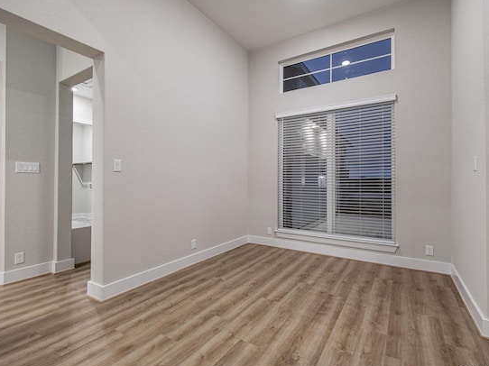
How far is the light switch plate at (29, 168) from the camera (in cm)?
289.2
